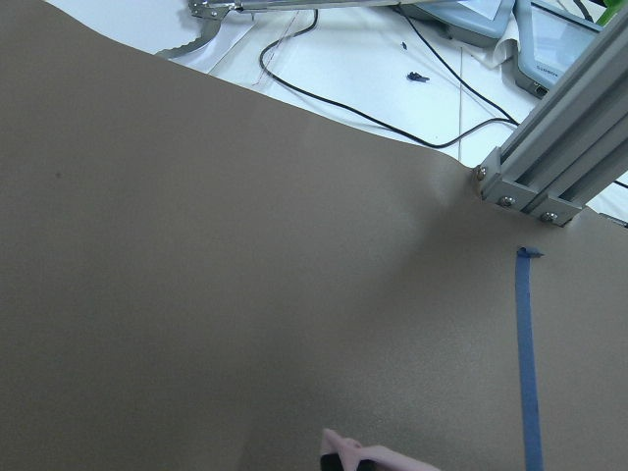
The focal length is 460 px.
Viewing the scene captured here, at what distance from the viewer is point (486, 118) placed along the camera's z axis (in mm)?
556

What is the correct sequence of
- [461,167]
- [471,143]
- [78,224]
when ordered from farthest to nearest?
[471,143] → [461,167] → [78,224]

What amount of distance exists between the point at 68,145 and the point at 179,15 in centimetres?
30.5

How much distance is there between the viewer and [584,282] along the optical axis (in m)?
0.305

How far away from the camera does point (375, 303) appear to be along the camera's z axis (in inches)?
9.99

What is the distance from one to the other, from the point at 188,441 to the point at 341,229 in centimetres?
14.1

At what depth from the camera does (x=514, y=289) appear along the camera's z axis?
0.286 m

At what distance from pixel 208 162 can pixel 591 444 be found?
0.265m

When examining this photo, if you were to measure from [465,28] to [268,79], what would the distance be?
29.8 cm

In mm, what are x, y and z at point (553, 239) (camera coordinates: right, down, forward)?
(166, 1, 317)

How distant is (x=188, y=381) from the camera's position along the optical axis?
0.678ft

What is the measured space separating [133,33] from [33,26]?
0.176 meters

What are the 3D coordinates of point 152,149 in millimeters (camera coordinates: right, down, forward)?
(-96, -52, 270)

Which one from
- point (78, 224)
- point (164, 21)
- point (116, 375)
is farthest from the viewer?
point (164, 21)

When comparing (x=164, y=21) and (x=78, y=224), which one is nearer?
(x=78, y=224)

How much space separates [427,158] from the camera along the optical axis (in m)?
0.327

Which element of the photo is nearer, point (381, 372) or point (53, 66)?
point (381, 372)

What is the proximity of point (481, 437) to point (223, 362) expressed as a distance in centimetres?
13.4

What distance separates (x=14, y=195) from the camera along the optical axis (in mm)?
231

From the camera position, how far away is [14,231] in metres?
0.222

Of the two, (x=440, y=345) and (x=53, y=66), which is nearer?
(x=440, y=345)

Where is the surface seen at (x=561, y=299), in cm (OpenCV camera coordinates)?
(15.8, 3.9, 29.2)

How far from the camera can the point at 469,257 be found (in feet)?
0.949
